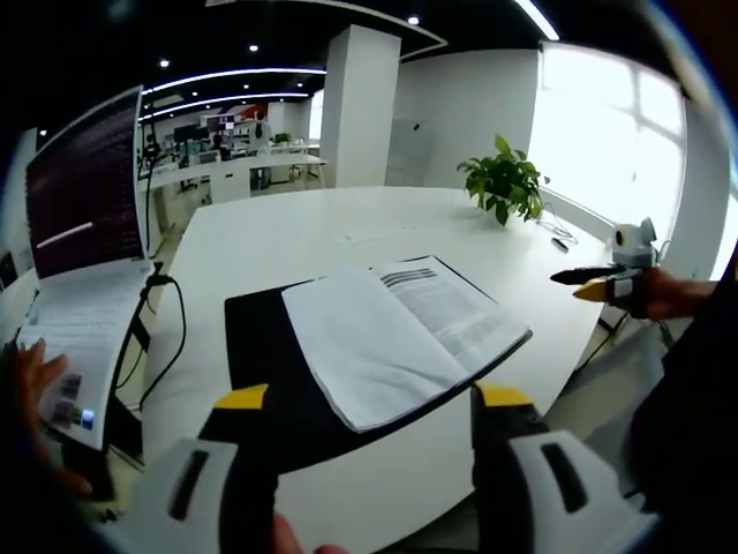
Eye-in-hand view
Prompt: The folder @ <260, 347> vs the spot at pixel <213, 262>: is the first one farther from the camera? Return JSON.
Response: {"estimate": false}

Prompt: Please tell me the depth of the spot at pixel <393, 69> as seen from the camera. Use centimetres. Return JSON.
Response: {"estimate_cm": 223.5}

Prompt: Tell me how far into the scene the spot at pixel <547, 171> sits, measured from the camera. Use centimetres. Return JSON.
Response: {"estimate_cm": 185.9}

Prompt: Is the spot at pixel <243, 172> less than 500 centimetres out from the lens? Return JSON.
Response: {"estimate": true}

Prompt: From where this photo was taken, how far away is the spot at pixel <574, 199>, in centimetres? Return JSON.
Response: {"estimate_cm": 169.2}

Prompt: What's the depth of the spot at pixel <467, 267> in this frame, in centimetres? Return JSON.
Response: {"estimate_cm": 58.3}

